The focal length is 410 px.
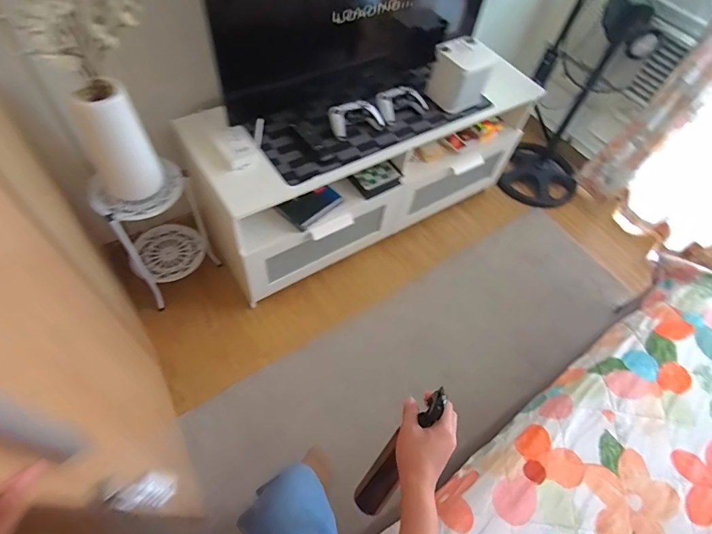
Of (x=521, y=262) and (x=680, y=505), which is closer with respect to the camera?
(x=680, y=505)

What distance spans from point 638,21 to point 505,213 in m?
0.773

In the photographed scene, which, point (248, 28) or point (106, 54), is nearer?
point (106, 54)

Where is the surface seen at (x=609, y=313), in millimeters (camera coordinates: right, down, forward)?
(879, 162, 1416)

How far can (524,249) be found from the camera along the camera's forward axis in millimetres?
1694

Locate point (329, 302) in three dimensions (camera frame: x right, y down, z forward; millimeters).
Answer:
(-97, 128, 1468)

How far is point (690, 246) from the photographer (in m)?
1.580

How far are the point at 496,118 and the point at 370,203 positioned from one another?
542mm

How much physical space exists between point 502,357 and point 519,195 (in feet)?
2.463

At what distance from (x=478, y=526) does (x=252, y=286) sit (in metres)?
0.872

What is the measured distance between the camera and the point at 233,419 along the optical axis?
113.0 centimetres

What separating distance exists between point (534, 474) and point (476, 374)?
576mm

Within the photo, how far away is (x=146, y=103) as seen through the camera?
963mm

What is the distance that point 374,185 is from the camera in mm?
1276

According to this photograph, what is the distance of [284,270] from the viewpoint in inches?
52.01

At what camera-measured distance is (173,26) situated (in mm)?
823

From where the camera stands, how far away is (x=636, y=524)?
0.759 metres

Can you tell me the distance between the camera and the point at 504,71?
123.2cm

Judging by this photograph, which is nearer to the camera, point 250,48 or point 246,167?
point 246,167

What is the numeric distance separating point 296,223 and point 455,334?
0.706 metres

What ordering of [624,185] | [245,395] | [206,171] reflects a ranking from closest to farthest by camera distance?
[206,171] → [245,395] → [624,185]

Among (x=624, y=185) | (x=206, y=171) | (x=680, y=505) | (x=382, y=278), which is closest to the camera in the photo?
(x=680, y=505)

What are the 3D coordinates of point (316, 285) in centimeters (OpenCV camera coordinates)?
(-14.2, 6.4, 146.1)
